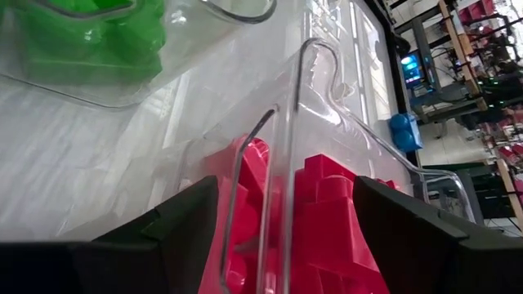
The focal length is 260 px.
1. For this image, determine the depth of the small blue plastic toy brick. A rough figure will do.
47cm
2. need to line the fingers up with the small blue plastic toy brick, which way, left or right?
right
